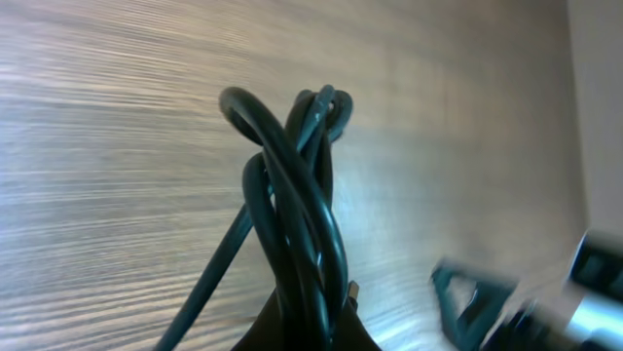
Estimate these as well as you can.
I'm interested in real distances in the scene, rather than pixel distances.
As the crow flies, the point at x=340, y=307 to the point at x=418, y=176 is 346 mm.
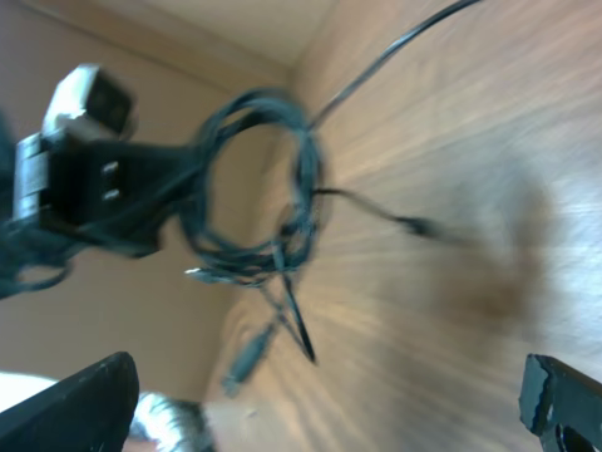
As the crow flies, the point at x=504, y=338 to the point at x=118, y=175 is 248 mm.
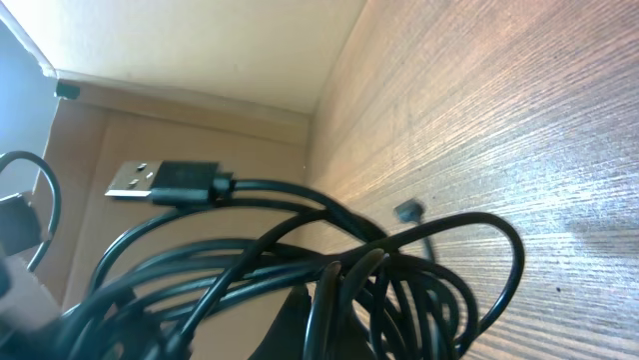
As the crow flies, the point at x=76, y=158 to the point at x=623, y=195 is 1130 mm.
